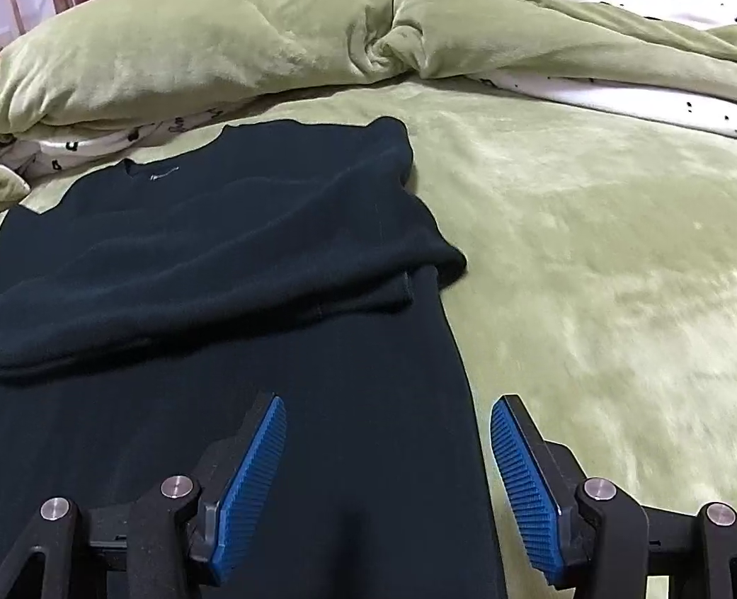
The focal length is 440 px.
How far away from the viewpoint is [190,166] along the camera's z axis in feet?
1.494

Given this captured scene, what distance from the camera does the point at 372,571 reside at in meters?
0.150

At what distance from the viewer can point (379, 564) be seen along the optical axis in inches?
5.97

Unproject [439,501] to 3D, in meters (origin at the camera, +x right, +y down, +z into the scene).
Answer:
(0.029, 0.084, 0.166)

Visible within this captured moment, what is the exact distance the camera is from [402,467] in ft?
0.592

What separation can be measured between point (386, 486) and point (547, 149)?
0.339 m

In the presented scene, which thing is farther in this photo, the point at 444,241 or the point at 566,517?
the point at 444,241

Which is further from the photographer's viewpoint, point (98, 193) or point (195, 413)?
point (98, 193)

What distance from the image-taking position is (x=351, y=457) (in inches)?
7.45

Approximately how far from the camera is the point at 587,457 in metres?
0.171

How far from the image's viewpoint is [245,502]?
0.268 feet

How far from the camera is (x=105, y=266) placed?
336 mm

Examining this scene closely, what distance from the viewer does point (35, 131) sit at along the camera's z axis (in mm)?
521

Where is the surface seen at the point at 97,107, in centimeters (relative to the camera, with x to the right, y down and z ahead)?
(-38.5, -26.6, 48.5)

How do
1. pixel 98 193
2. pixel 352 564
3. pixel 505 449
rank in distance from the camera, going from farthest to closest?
pixel 98 193, pixel 352 564, pixel 505 449

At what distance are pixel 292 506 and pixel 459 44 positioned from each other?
1.687 ft

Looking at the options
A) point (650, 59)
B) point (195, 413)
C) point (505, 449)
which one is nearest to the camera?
point (505, 449)

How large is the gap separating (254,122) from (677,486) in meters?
0.557

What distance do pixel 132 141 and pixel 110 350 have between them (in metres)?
0.451

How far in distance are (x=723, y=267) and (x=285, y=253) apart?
304mm

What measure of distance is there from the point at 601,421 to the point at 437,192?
225mm

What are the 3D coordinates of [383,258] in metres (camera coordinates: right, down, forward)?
(0.009, -0.024, 0.254)

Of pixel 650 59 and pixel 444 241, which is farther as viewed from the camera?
pixel 650 59
